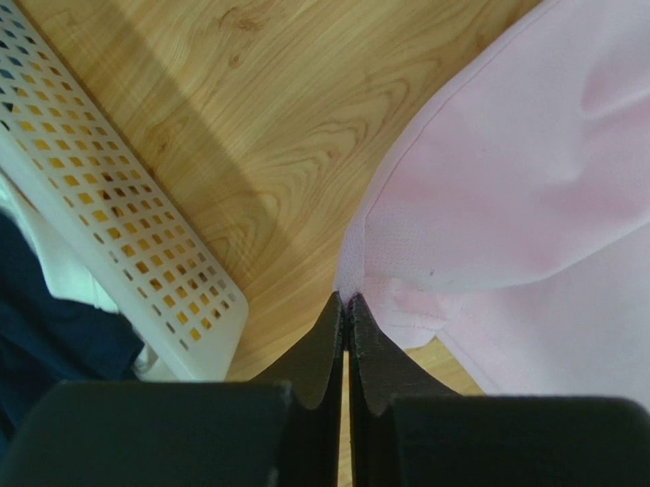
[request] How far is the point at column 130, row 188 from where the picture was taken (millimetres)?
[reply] 253
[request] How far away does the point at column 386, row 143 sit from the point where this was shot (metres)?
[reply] 0.233
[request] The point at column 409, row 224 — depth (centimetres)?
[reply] 22.4
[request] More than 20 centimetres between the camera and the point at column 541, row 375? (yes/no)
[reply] yes
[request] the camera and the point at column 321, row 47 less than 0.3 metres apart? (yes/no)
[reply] yes
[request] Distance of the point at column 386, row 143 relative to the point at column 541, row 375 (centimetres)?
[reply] 16.3
